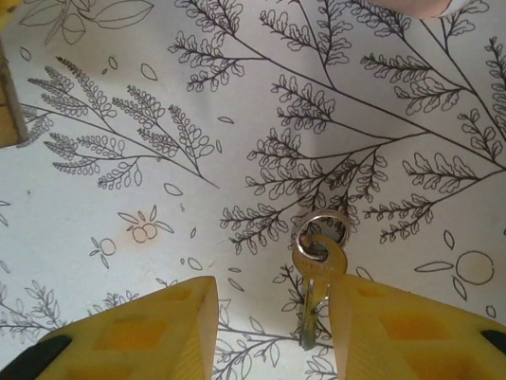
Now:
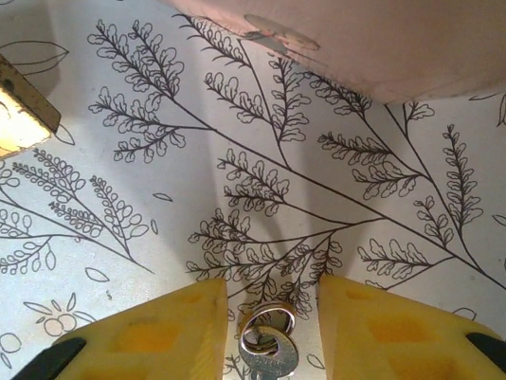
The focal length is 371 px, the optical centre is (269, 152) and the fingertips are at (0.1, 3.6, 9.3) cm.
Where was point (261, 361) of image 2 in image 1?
[313, 268]
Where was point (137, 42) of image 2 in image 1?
out of view
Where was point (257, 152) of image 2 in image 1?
[305, 75]
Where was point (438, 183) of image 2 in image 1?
[482, 95]
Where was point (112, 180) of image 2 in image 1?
[185, 107]
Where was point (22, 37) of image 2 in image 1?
out of view
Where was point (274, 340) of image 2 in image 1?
[325, 250]
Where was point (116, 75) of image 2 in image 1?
[189, 20]
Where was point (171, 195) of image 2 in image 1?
[233, 118]
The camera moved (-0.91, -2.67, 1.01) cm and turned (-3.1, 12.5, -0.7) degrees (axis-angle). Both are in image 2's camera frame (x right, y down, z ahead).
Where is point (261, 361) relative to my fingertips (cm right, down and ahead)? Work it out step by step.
In image 1: (313, 268)
Lens distortion: small
With the camera's turn undone = (313, 268) rotated by (3.1, -12.5, 0.7) degrees = (230, 246)
Parallax in y = 246 - 361 = -115 px
Pixels from centre = 246 - 152 = 94 px
Depth = (focal length * move down - pixels from centre * move ahead) / parallax = (371 * (-2.67) - 94 * 1.01) / (-115) = (-990.57 - 94.94) / (-115) = -1085.51 / (-115) = 9.4 cm
Right of the camera = (x - centre x) * depth / focal length = (261 - 269) * 9.4 / 371 = -0.2 cm
Down from the camera = (y - centre y) * depth / focal length = (361 - 152) * 9.4 / 371 = 5.3 cm
From the fingertips = (right, down, depth) - fingertips = (-0.2, 5.3, 9.4) - (0.1, 3.6, 9.3) = (-0.3, 1.7, 0.1) cm
Would closing now pinch that exact spot? maybe
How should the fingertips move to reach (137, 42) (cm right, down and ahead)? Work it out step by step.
In image 1: out of view, so can't triangulate
Depth: about 8.9 cm
Right of the camera = (x - centre x) * depth / focal length = (137 - 269) * 8.9 / 371 = -3.2 cm
Down from the camera = (y - centre y) * depth / focal length = (42 - 152) * 8.9 / 371 = -2.6 cm
From the fingertips = (right, down, depth) - fingertips = (-3.2, -2.6, 8.9) - (0.1, 3.6, 9.3) = (-3.3, -6.2, -0.4) cm
Would closing now pinch that exact spot? no
